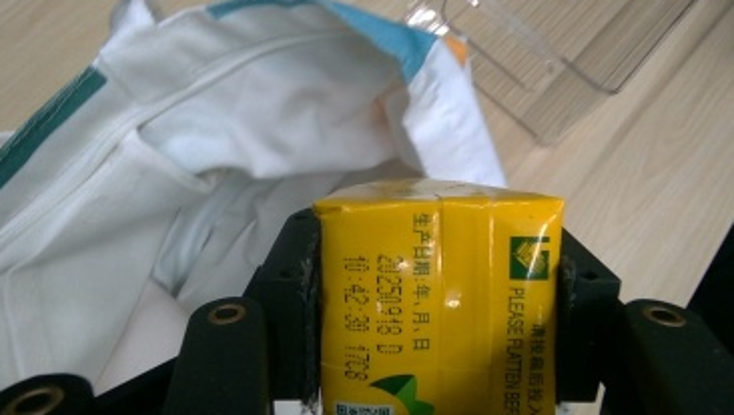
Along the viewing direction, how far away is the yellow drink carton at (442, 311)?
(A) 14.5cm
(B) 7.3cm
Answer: (B) 7.3cm
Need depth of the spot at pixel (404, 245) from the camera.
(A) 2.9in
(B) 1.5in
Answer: (A) 2.9in
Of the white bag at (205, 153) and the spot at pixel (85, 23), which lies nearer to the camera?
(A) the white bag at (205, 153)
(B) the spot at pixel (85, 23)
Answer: (A) the white bag at (205, 153)
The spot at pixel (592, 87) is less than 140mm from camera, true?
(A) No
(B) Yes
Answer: (A) No
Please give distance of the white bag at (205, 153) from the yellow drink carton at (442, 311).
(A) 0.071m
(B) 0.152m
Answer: (B) 0.152m
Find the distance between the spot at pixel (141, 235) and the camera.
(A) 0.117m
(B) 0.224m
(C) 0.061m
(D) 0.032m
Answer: (B) 0.224m
